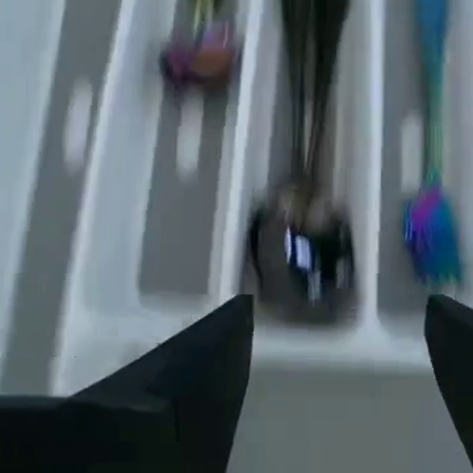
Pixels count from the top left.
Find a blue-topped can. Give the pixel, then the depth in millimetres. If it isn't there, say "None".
None
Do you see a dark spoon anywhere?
yes
